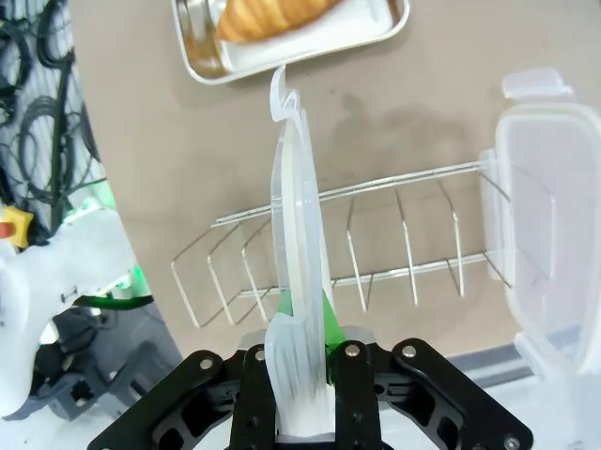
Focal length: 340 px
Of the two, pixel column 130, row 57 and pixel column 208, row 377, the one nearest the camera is pixel column 208, row 377.
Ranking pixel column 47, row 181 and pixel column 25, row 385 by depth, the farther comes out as pixel column 47, row 181.
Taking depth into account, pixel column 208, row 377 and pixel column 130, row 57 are 0.371 m apart.
